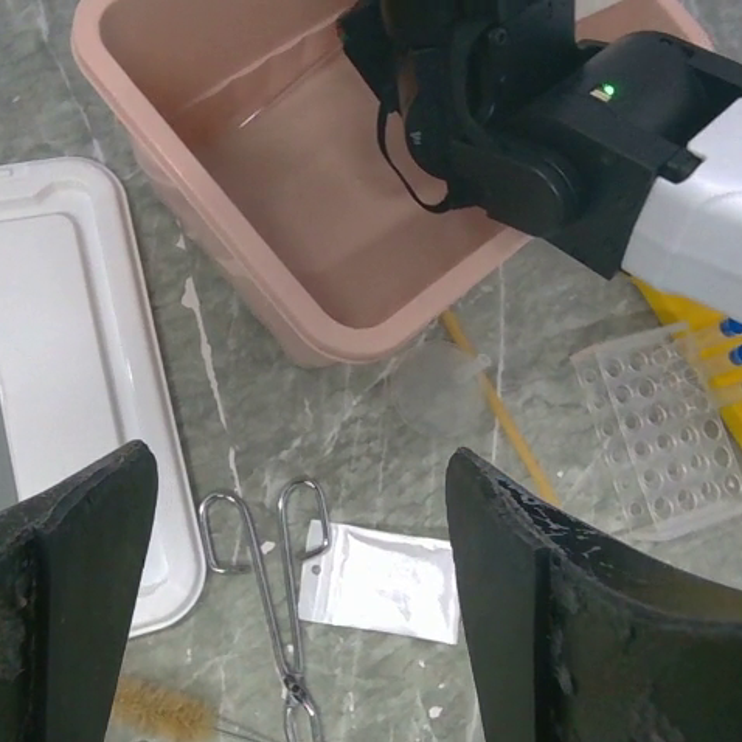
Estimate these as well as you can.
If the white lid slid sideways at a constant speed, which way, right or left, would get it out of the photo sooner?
left
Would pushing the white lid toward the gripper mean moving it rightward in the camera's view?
yes
